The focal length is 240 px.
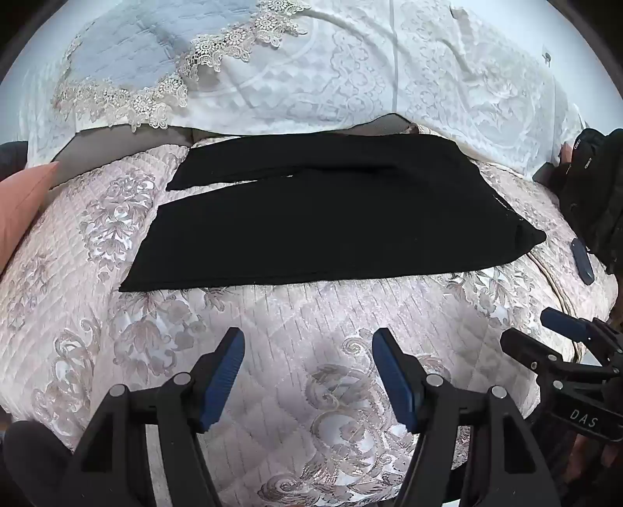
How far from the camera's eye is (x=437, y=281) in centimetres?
21.2

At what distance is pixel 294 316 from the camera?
18.3 centimetres

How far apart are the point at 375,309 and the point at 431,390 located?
122mm

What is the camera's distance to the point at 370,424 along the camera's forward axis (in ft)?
0.433

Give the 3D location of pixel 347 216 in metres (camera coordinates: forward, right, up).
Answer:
(0.261, 0.045, 0.058)

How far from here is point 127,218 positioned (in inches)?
11.22

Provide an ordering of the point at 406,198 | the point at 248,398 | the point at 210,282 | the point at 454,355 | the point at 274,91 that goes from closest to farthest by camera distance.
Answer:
the point at 248,398 < the point at 454,355 < the point at 210,282 < the point at 406,198 < the point at 274,91

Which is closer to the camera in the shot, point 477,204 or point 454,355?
point 454,355

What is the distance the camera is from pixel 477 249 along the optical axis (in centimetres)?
23.6

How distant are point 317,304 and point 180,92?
53.5 cm

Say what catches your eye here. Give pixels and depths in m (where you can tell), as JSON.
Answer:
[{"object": "black bag", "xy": [592, 195]}, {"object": "pink pillow", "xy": [20, 207]}, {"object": "pink quilted bedspread", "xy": [273, 332], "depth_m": 0.174}, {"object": "white patterned cover", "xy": [389, 78], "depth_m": 0.393}, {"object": "lace-edged blue cloth", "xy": [136, 59]}]

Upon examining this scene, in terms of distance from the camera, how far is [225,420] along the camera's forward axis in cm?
12.8

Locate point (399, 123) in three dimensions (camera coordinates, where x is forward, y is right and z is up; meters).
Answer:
(0.462, 0.219, 0.342)

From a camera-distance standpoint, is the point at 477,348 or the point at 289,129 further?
the point at 289,129

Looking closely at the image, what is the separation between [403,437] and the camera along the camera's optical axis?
12.6 centimetres

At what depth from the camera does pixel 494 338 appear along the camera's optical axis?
0.560 feet

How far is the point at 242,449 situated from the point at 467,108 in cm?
81.8

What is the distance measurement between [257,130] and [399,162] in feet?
1.009
